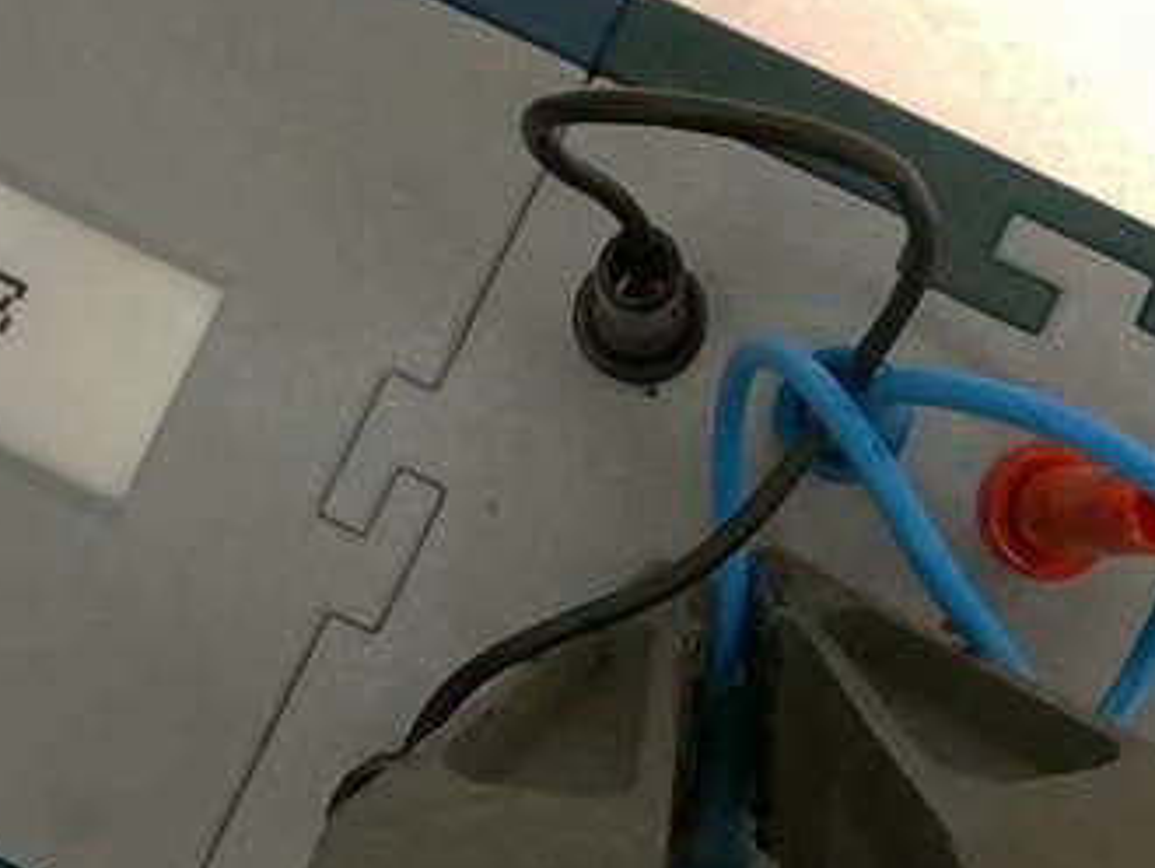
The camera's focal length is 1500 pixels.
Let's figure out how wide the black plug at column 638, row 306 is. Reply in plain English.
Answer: Just about 1.3 cm.
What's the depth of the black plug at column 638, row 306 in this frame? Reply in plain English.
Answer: Depth: 14.2 cm.
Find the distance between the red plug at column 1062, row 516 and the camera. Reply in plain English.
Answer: It's 14.7 cm away.
